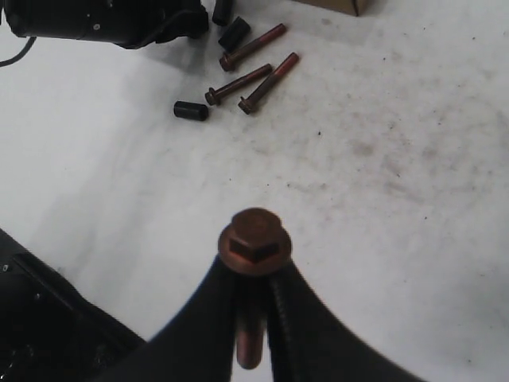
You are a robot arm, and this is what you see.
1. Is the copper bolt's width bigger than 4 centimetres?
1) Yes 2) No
2
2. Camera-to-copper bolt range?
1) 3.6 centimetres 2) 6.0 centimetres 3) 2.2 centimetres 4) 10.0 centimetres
4
